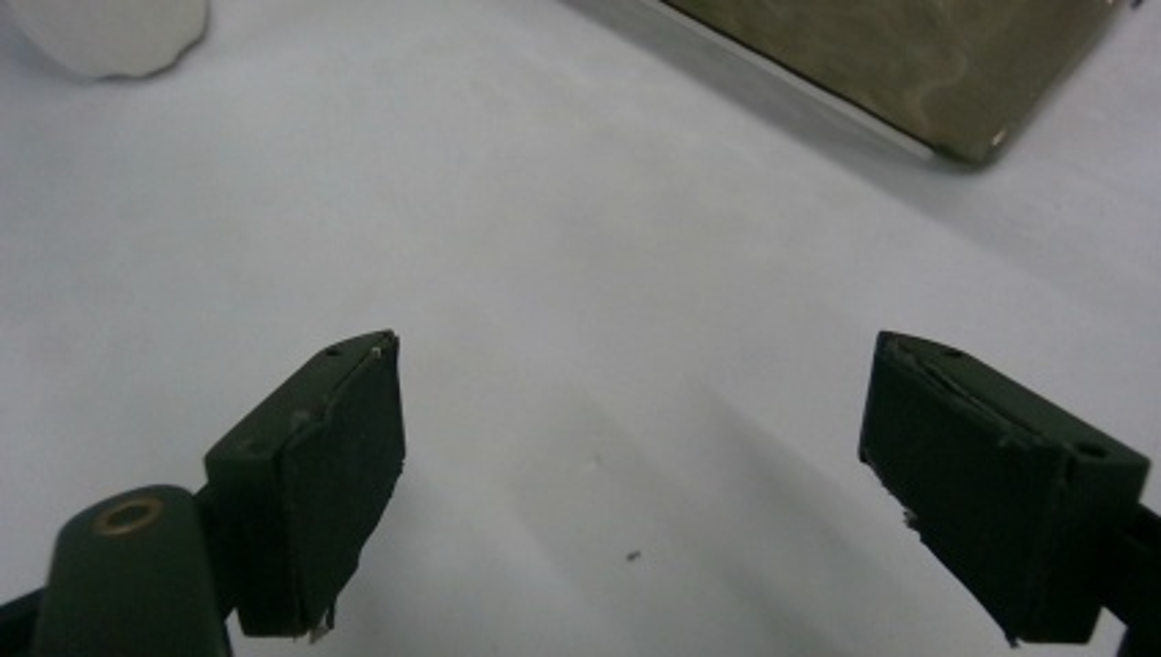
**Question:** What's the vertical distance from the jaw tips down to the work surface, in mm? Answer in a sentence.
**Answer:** The drop is 22 millimetres.

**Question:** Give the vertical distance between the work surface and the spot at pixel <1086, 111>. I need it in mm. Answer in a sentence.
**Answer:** It's 0 millimetres up.

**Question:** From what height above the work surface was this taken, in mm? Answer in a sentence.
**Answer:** The camera is at 124 millimetres.

